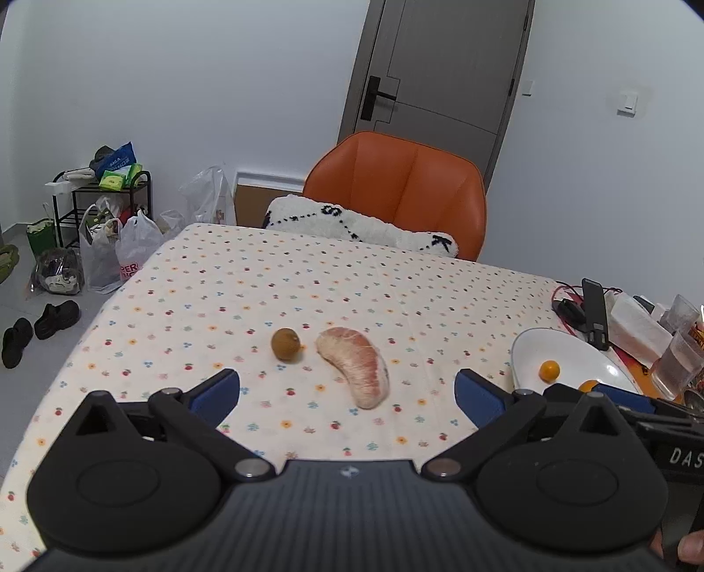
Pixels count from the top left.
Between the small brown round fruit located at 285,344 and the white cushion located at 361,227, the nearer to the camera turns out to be the small brown round fruit.
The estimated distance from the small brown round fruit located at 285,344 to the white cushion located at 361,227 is 54cm.
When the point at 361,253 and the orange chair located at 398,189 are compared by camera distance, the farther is the orange chair located at 398,189.
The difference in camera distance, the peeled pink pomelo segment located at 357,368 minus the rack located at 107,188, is -99cm.
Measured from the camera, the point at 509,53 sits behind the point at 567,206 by 18cm.
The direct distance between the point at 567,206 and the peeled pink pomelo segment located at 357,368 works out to 128cm.
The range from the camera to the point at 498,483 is 5cm.
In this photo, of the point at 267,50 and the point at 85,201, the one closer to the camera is the point at 267,50.
